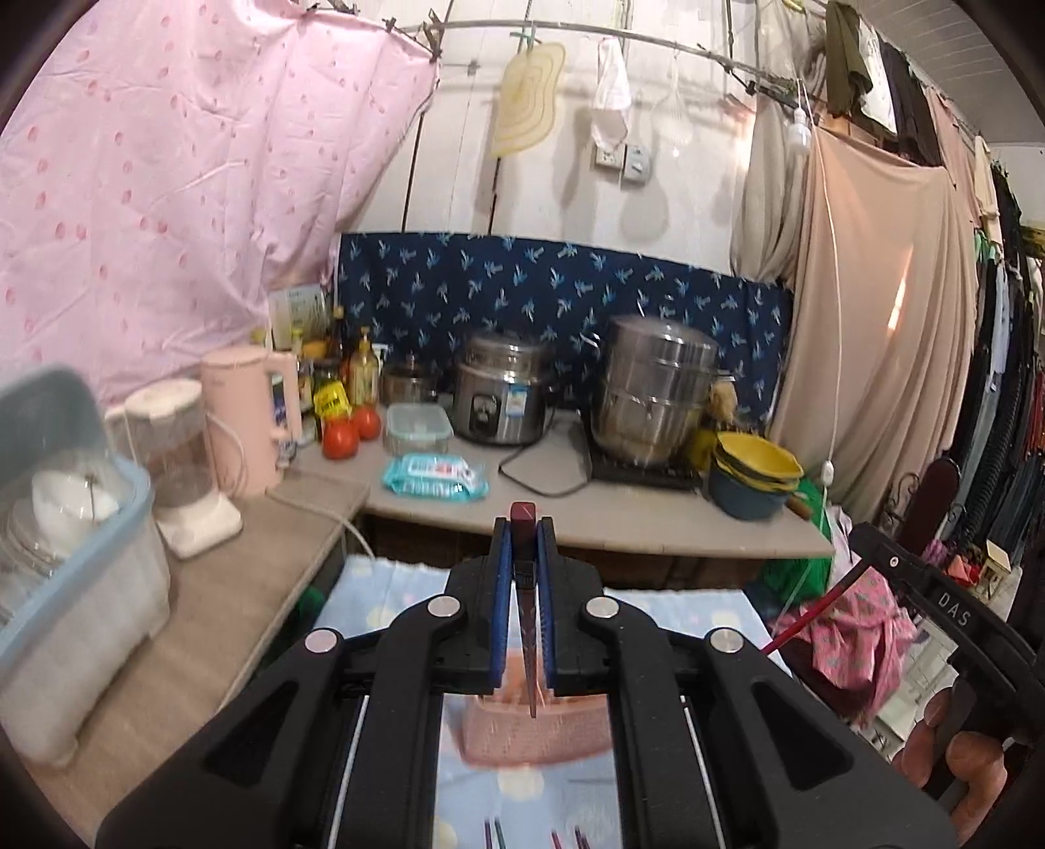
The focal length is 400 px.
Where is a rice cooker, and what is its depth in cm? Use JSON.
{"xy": [500, 405], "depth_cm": 94.2}
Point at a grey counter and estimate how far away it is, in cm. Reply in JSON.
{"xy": [588, 510], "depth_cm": 80.0}
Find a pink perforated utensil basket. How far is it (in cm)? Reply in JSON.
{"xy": [523, 735], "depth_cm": 28.5}
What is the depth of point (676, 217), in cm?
112.5
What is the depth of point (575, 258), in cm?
107.9
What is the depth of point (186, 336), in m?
0.56
